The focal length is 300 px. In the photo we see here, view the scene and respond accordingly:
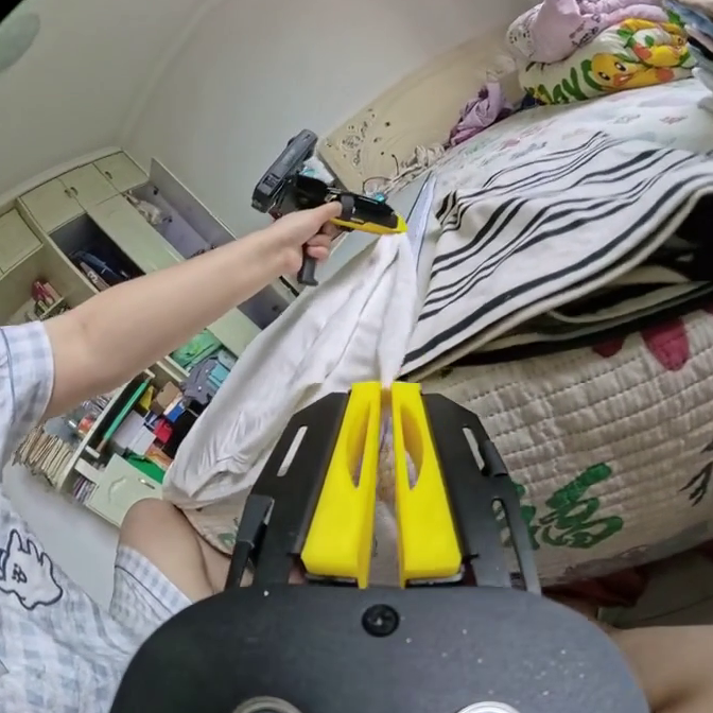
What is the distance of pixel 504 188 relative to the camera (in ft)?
0.898

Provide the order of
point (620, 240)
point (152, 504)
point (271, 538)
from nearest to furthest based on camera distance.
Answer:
point (271, 538), point (620, 240), point (152, 504)

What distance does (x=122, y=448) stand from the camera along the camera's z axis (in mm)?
1690

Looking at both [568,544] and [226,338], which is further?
[226,338]

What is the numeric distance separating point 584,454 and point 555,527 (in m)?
0.076

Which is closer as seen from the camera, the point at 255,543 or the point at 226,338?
the point at 255,543

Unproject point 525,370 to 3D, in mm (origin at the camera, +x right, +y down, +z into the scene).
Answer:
(92, 6, 147)

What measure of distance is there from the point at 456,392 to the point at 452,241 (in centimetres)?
18.7

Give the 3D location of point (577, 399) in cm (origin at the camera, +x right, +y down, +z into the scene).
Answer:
(11.7, 2.0, 13.0)

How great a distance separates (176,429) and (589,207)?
2.514 meters

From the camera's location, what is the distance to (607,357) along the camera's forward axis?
0.120 m

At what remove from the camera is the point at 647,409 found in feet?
0.346

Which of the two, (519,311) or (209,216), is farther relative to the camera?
(209,216)

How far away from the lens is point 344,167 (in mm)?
1897

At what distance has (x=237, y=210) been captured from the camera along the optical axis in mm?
2322

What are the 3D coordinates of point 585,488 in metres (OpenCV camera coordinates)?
(0.140, 0.079, 0.137)

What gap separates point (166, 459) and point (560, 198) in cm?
249.2

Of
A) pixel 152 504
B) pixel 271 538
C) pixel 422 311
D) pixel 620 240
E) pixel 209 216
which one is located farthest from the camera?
pixel 209 216

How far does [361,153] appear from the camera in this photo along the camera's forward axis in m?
1.824

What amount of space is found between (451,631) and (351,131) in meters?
2.356

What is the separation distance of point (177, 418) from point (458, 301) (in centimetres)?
222.6

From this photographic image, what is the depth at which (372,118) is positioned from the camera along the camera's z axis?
1.686 meters

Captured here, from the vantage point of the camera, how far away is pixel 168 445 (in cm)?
201.4
